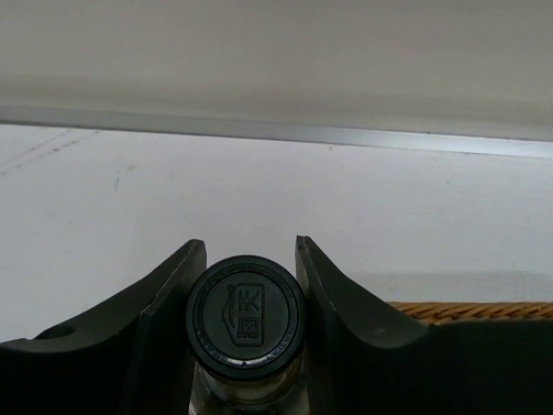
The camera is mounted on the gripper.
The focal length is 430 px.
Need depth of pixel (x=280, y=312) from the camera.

about 10.7 centimeters

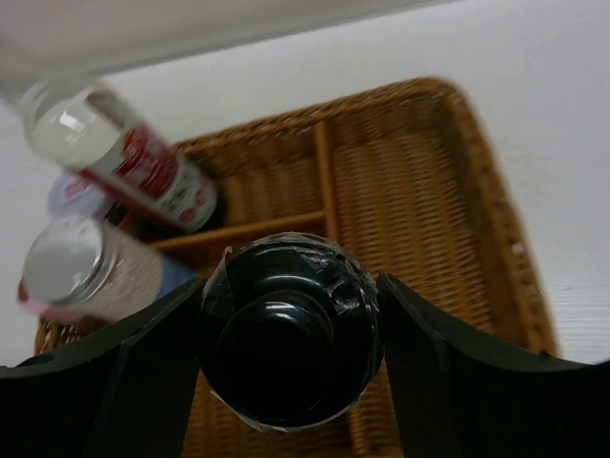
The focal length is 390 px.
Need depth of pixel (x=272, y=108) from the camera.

about 43.9 centimeters

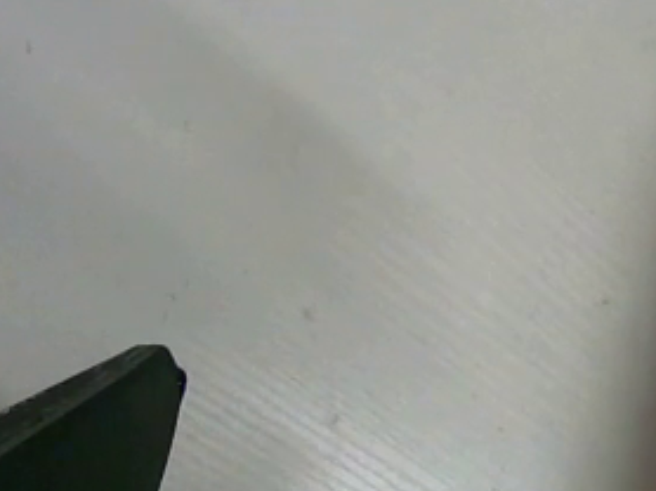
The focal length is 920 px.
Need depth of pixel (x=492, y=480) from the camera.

about 23.1 centimeters

